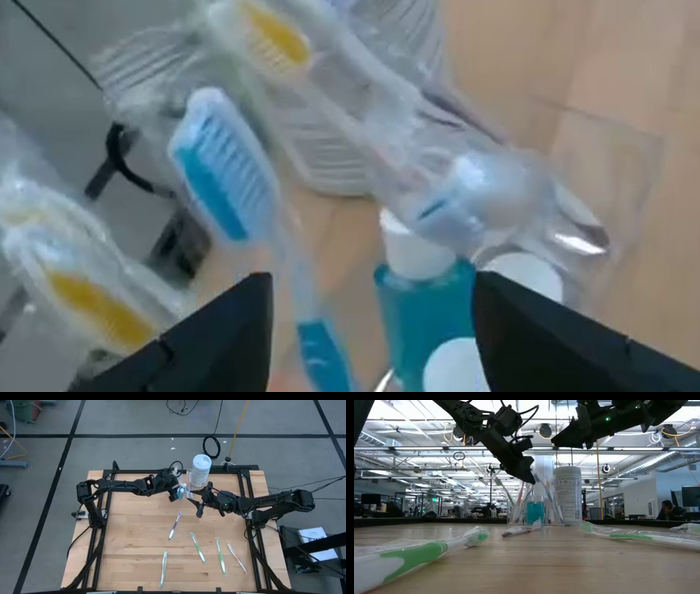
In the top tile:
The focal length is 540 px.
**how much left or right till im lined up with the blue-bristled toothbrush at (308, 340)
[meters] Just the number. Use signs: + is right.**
-0.013

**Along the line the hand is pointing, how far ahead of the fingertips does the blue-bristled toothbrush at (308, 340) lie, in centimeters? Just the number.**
2.2

